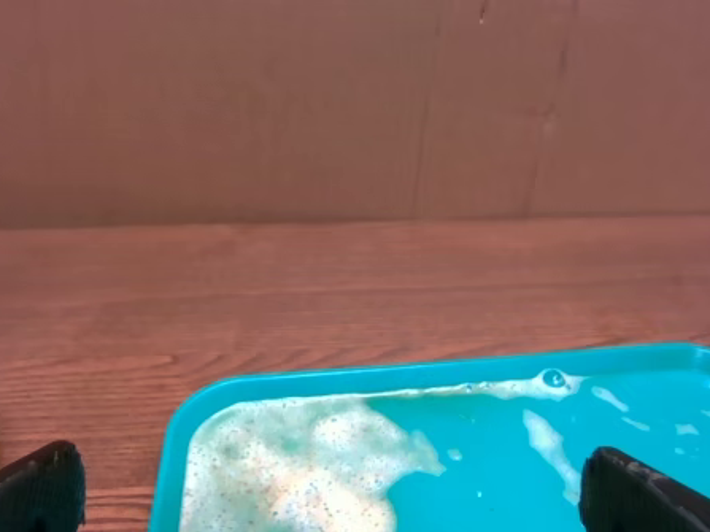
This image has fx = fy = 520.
1. Please report the distance between the lens and the tray at pixel (672, 402). (in centimeters)
roughly 35.4 cm
2. In this picture, the tray at pixel (672, 402) is left of the gripper or right?
right
